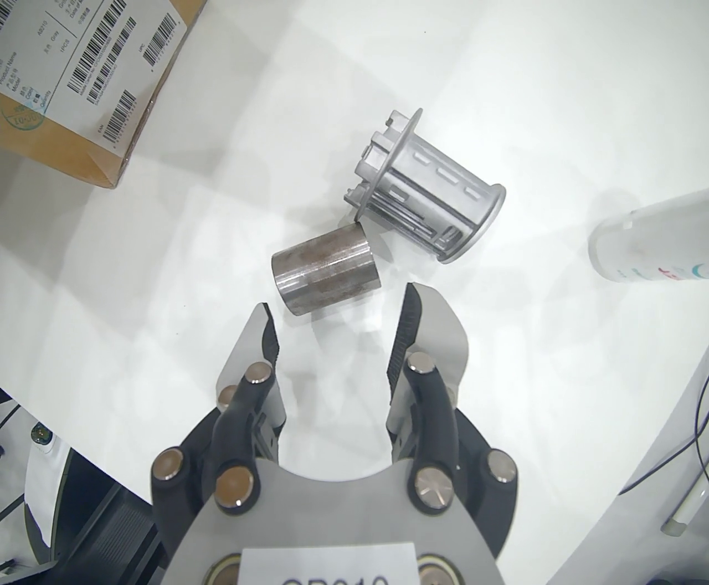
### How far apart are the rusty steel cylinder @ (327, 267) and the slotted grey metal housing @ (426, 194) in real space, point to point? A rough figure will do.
0.06 meters.

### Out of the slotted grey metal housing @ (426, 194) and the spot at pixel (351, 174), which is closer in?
The slotted grey metal housing @ (426, 194).

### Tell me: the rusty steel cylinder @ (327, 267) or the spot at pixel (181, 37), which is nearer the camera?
The rusty steel cylinder @ (327, 267).

